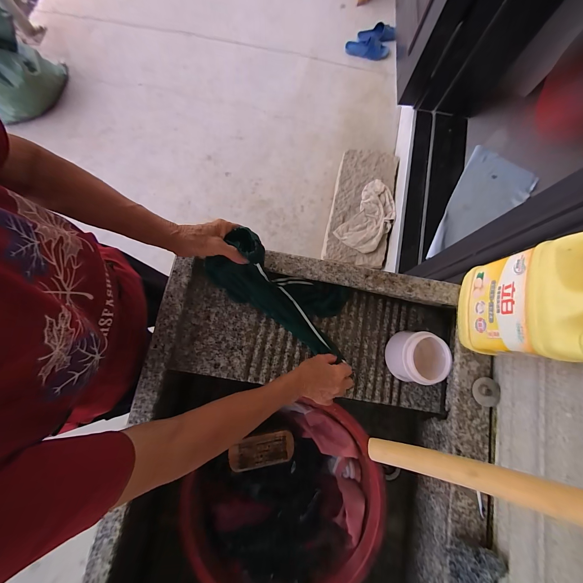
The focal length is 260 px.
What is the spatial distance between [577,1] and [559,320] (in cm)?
131.3

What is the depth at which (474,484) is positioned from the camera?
21.3 cm

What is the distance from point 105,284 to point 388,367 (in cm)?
50.5

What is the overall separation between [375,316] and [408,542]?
490 millimetres

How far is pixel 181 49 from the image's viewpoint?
1.519m

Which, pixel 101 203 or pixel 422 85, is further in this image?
pixel 422 85

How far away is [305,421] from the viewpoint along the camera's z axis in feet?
1.831

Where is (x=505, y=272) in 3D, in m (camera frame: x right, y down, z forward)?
(0.306, -0.027, 0.375)

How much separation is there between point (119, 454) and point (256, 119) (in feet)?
5.357

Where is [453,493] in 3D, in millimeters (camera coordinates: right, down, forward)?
(262, 327, 425)

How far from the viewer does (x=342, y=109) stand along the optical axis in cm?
144.4

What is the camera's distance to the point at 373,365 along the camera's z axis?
0.537 m

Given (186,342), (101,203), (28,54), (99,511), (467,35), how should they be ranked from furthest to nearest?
(28,54)
(467,35)
(186,342)
(101,203)
(99,511)

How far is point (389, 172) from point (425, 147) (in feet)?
0.570

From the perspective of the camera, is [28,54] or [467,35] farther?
[28,54]

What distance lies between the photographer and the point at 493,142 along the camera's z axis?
1.122 m

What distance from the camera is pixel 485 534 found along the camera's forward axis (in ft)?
1.328

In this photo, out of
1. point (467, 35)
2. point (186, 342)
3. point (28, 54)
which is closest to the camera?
point (186, 342)

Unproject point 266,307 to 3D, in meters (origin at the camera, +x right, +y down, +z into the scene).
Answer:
(-0.045, 0.029, 0.478)

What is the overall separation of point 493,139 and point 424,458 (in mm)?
1405

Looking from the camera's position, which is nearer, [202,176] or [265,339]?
[265,339]

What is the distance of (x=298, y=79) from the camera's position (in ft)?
4.960

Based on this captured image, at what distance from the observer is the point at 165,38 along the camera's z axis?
1.507 metres
